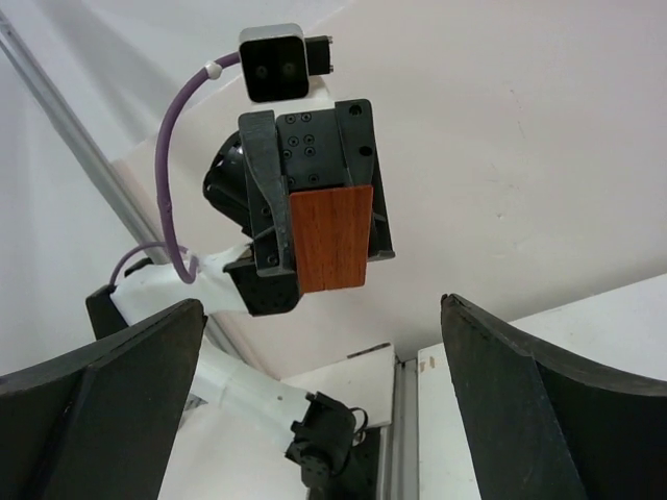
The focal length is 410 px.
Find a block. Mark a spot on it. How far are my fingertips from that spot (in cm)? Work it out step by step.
Where the fingertips would meet: pixel (321, 306), depth ≈ 14.9 cm
Block: pixel (330, 239), depth ≈ 16.8 cm
Ahead = object depth - fingertip depth = 16.8 - 14.9 = 1.9 cm
Right of the fingertips ≈ 0.3 cm
Down from the fingertips ≈ -2.5 cm
Distance = √(ahead² + right² + down²) = √(1.9² + 0.3² + (-2.5)²) = 3.2 cm
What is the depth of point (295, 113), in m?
0.26
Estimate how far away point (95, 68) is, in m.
0.73
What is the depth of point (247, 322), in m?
0.84
